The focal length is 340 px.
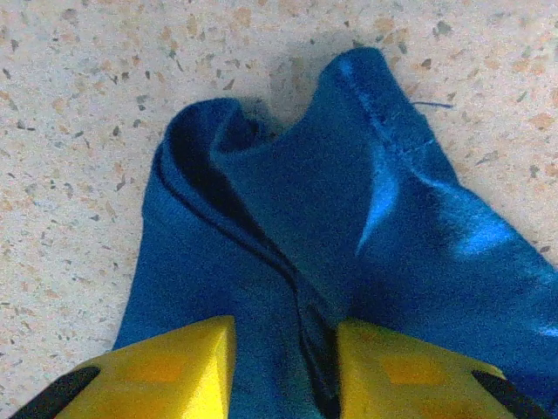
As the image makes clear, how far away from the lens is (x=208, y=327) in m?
0.081

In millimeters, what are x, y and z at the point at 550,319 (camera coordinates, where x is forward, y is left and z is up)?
(81, -66, -27)

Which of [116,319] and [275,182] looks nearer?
[275,182]

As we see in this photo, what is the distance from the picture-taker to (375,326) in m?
0.082

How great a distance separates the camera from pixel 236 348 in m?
0.094

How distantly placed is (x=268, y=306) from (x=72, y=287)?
0.201 ft

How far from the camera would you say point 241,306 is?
0.315ft

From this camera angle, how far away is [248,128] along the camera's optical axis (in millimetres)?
79

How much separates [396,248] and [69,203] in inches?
3.48

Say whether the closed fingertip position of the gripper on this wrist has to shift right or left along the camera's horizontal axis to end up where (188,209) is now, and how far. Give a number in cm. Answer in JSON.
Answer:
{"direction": "left", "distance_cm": 2.5}

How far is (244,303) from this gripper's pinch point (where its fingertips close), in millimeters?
14

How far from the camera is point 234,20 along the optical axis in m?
0.073

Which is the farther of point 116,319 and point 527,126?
point 116,319

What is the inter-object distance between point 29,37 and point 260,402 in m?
0.118

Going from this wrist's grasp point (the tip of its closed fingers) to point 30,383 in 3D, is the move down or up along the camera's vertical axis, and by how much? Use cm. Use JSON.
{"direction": "down", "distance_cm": 2.8}

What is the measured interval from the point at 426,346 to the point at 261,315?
43mm

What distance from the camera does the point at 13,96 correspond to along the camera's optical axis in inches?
3.36

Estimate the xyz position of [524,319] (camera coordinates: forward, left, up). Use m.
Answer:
(0.082, -0.060, -0.027)

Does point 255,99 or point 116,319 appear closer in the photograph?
point 255,99

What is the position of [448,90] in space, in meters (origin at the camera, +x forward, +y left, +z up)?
(0.071, -0.036, 0.025)

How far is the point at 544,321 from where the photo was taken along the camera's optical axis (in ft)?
0.268

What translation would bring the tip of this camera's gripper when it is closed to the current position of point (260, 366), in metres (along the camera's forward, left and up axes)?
(0.008, 0.007, -0.013)

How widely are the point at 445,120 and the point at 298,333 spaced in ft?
0.218

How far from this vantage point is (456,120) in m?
0.073
